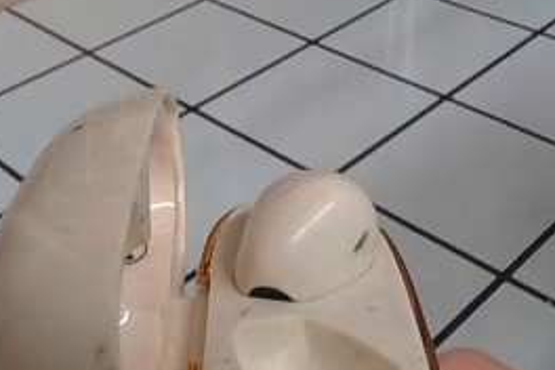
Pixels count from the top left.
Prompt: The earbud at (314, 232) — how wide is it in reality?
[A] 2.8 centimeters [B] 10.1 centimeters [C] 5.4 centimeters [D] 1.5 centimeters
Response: [D]

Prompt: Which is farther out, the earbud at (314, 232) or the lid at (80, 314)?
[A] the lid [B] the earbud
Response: [B]

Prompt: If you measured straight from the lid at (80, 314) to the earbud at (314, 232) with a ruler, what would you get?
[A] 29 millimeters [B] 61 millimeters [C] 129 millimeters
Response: [A]

